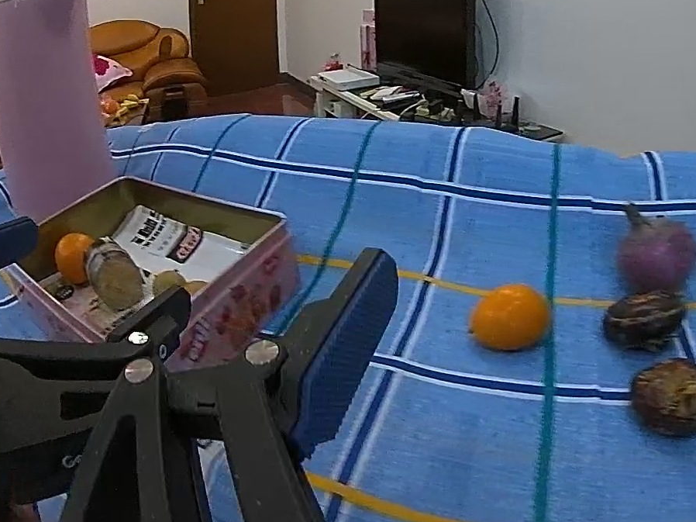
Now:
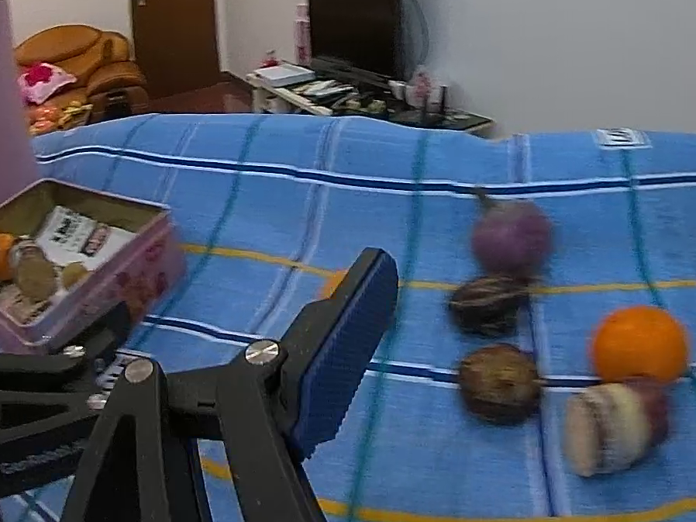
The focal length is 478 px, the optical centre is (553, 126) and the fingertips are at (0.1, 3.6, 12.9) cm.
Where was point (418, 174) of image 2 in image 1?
[554, 189]
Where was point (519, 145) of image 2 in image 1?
[653, 163]
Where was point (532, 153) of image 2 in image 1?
[667, 171]
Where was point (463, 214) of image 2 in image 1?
[601, 230]
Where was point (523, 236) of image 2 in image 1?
[676, 254]
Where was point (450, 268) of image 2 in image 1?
[593, 284]
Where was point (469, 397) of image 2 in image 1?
[650, 413]
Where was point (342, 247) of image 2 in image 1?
[476, 262]
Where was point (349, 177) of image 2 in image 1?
[479, 189]
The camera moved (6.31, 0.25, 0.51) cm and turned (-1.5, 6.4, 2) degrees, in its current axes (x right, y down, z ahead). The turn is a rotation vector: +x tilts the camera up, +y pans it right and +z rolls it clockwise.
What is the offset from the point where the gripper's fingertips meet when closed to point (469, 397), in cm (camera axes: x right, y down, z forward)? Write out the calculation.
Same point in image 1: (650, 413)
Lens distortion: too large to triangulate
Depth by eye ≈ 18.3 cm
Right of the camera ≈ -3.7 cm
Down from the camera ≈ 11.9 cm
From the fingertips = (right, down, depth) - fingertips = (-3.7, 11.9, 18.3) - (0.1, 3.6, 12.9) = (-3.8, 8.3, 5.4) cm
Would closing now pinch that exact spot? no
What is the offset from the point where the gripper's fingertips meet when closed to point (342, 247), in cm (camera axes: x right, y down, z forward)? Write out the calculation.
Same point in image 1: (476, 262)
Lens distortion: too large to triangulate
Depth by eye ≈ 30.0 cm
Right of the camera ≈ -14.7 cm
Down from the camera ≈ 8.4 cm
From the fingertips = (right, down, depth) - fingertips = (-14.7, 8.4, 30.0) - (0.1, 3.6, 12.9) = (-14.8, 4.8, 17.1) cm
Would closing now pinch that exact spot? no
